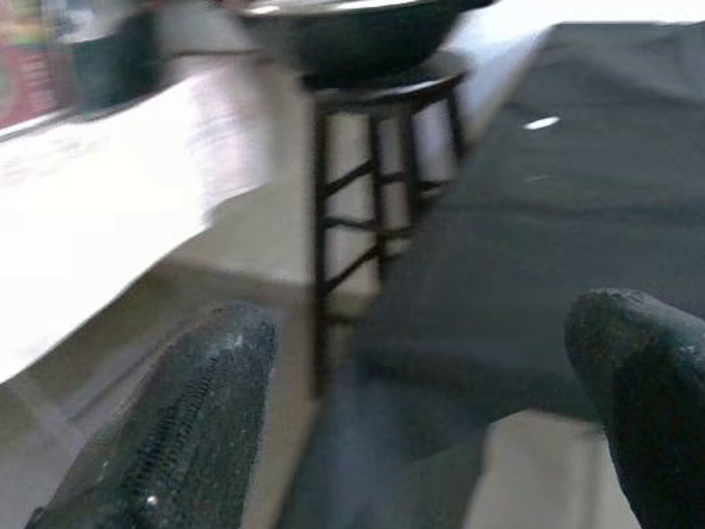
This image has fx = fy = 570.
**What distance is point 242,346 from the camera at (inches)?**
3.3

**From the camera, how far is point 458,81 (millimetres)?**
825

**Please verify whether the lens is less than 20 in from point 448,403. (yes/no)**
Yes

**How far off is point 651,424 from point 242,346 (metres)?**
0.057

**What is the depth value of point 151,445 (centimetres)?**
6.3

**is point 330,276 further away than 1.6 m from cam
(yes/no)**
No

